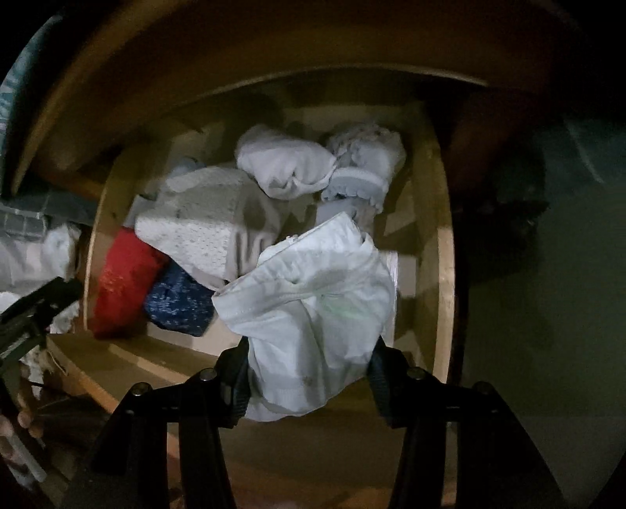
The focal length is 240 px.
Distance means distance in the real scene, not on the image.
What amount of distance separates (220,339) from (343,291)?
0.169 m

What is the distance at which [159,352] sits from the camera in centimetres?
19.4

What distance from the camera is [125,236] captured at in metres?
0.189

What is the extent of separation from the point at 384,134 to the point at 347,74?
0.090 meters

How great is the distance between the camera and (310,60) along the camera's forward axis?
0.090m

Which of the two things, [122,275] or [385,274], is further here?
[122,275]

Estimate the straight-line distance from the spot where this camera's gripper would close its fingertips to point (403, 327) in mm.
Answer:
99

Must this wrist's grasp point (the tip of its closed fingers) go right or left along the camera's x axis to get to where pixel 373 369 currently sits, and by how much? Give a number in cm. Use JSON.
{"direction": "right", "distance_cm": 2.5}

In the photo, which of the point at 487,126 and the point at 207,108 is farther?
the point at 207,108

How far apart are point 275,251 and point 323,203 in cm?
9.5

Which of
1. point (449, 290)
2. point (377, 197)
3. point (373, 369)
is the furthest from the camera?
point (377, 197)

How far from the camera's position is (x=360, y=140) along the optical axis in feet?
0.591

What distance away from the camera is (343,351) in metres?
0.095

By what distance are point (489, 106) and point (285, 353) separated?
0.574 feet

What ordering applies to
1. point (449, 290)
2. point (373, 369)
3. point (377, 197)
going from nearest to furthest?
1. point (373, 369)
2. point (449, 290)
3. point (377, 197)

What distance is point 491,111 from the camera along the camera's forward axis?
0.308 feet

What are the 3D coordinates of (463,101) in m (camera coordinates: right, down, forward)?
(0.105, -0.114, 0.115)

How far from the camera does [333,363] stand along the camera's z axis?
0.093 m

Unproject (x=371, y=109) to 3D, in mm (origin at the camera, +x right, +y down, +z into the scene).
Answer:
(67, -174, 225)

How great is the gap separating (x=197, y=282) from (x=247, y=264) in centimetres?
6.5

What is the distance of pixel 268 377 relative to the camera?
0.290ft

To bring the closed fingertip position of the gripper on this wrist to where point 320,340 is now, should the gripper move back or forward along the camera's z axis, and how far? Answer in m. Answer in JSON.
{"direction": "back", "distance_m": 0.035}

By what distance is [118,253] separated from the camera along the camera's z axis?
0.183 meters

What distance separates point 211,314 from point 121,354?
0.342 feet

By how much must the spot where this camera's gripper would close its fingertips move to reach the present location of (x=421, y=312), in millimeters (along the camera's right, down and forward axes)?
(86, 0, 46)

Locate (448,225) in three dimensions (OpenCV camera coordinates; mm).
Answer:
(93, -28, 145)
